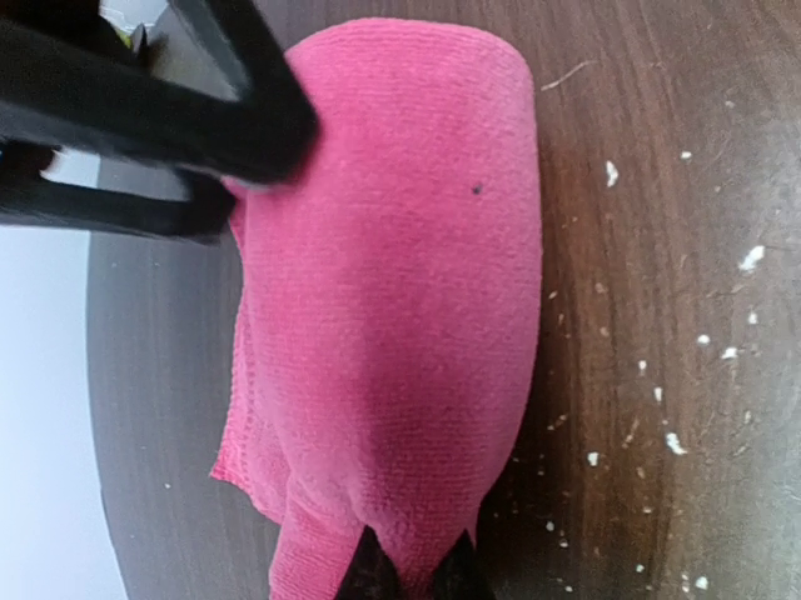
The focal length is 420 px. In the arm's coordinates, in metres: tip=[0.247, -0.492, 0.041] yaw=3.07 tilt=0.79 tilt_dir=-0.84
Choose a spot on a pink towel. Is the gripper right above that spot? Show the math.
Pink towel: pixel (388, 319)
Spot straight below the gripper: (471, 499)
Gap right in the picture ~ 0.012 m (measured parallel to the ground, though from here the point appears left of the landing spot)
Gap up in the picture ~ 0.050 m
Picture right, in the arm's axes = (cos(yaw), sin(yaw)) = (cos(3.07), sin(3.07)) = (-0.997, 0.072)
Picture up, in the arm's axes = (-sin(yaw), cos(yaw)) = (-0.072, -0.997)
Move = gap right * picture right + gap up * picture up = 0.012 * (-0.997, 0.072) + 0.050 * (-0.072, -0.997) = (-0.016, -0.049) m
Target = tip + move = (0.247, -0.492) + (-0.016, -0.049) = (0.231, -0.541) m
Distance to move = sqrt((-0.016)**2 + (-0.049)**2) = 0.052 m
Lined up (within 0.02 m)? 0.052 >= 0.02, so no
